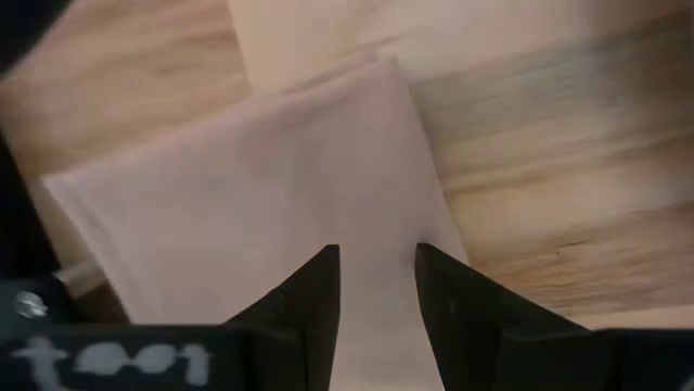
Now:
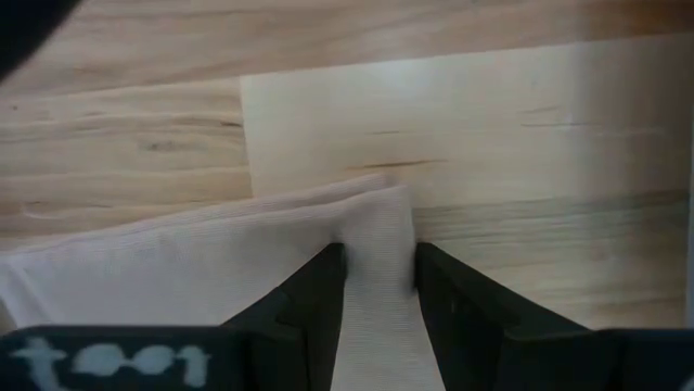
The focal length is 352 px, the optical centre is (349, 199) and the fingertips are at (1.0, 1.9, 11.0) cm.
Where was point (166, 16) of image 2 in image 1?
out of view
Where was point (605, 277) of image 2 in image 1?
[617, 122]
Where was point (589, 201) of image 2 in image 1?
[587, 44]
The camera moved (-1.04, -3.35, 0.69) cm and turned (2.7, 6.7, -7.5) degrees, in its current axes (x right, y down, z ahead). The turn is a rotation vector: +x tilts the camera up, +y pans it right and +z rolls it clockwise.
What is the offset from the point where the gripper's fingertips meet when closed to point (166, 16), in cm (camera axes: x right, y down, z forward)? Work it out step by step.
In image 1: out of view, so can't triangulate
Estimated depth ~ 10.3 cm
Right of the camera = (x - centre x) * depth / focal length = (166 - 349) * 10.3 / 352 = -5.4 cm
Down from the camera = (y - centre y) * depth / focal length = (16 - 199) * 10.3 / 352 = -5.4 cm
Offset = (right, down, depth) - fingertips = (-5.4, -5.4, 10.3) - (1.0, 1.9, 11.0) = (-6.4, -7.3, -0.7) cm
Is that point where the fingertips would close? no
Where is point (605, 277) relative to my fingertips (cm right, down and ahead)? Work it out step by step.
In image 1: (617, 122)
Lens distortion: small
Without the rotation = (617, 122) rotated by (-2.7, -6.7, 7.5) degrees = (562, 174)
Disparity in y = 174 - 277 = -103 px
Pixels from centre = 174 - 199 = -25 px
Depth = (focal length * move down - pixels from centre * move ahead) / disparity = (352 * (-3.35) - (-25) * 0.69) / (-103) = (-1179.2 - (-17.25)) / (-103) = -1161.95 / (-103) = 11.3 cm
Right of the camera = (x - centre x) * depth / focal length = (605 - 349) * 11.3 / 352 = 8.2 cm
Down from the camera = (y - centre y) * depth / focal length = (277 - 199) * 11.3 / 352 = 2.5 cm
Offset = (right, down, depth) - fingertips = (8.2, 2.5, 11.3) - (1.0, 1.9, 11.0) = (7.2, 0.6, 0.3) cm
Is that point where the fingertips would close? no
